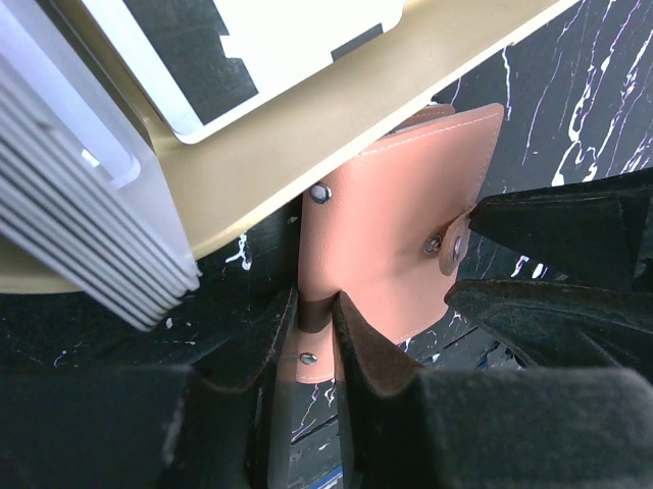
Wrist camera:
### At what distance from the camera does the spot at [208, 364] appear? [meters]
0.079 m.

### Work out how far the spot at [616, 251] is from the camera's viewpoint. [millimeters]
141 mm.

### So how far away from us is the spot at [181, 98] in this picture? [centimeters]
7.3 cm.

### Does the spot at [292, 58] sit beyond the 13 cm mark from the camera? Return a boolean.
False

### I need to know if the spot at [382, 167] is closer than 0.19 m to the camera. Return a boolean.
True

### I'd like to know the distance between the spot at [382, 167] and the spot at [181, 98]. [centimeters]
6.1 cm.

